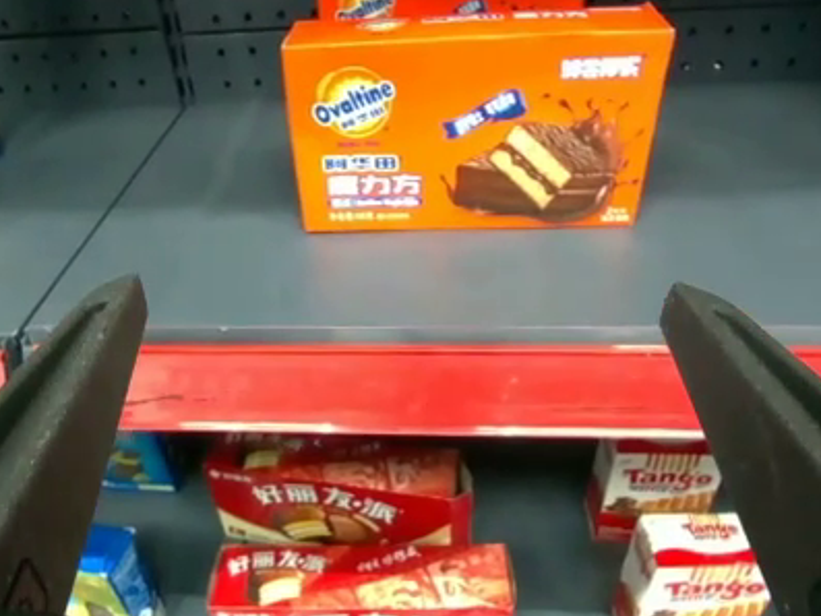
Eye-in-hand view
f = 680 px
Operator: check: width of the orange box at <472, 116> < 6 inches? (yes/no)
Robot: yes
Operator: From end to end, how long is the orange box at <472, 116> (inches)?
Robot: 6.9
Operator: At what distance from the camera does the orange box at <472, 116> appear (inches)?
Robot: 12.9
